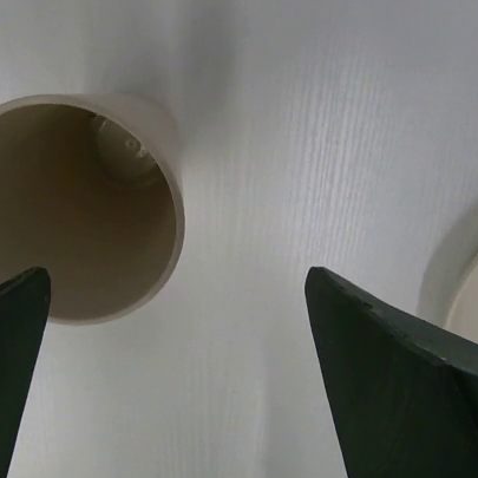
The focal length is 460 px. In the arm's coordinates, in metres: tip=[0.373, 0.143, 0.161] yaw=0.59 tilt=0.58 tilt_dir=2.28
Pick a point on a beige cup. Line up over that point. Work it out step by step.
Beige cup: at (54, 185)
Spot straight below the gripper: (180, 253)
Gap right in the image ≈ -0.071 m
Gap up in the image ≈ 0.005 m
Image right, in the arm's axes = (cos(yaw), sin(yaw)) = (cos(0.59), sin(0.59)) = (0.831, 0.556)
Image up, in the arm's axes = (-sin(yaw), cos(yaw)) = (-0.556, 0.831)
Move = gap right * image right + gap up * image up = -0.071 * (0.831, 0.556) + 0.005 * (-0.556, 0.831) = (-0.062, -0.035) m
Goal = tip + move = (0.373, 0.143) + (-0.062, -0.035) = (0.311, 0.108) m
Distance to move = sqrt((-0.062)^2 + (-0.035)^2) = 0.071 m
Already lined up (within 0.02 m)? 0.071 >= 0.02, so no
